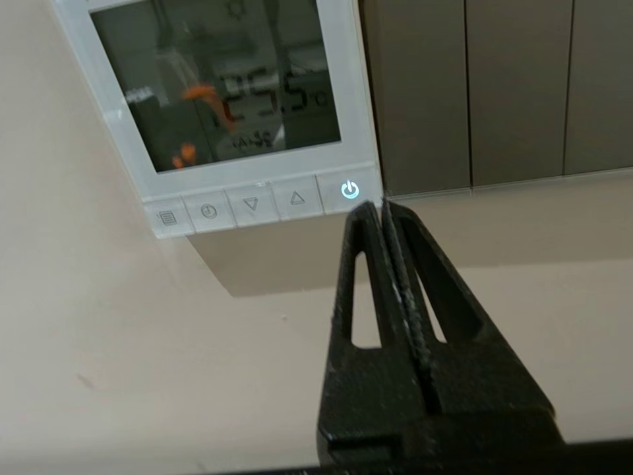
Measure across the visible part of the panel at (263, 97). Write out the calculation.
Physical size ≈ 8.1 cm
Edge pixels: (105, 120), (367, 83)
Size in the image = √((367 - 105)² + (120 - 83)²) = 265 px
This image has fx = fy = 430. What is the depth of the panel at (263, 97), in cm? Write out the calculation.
Distance from the camera = focal length × physical size / size in the image = 430 × 8.1 / 265 = 13.1 cm
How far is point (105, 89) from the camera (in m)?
0.12
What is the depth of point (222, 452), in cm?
24.1
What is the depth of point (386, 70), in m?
0.12
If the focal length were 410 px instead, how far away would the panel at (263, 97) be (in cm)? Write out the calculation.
Distance from the camera = focal length × physical size / size in the image = 410 × 8.1 / 265 = 12.5 cm
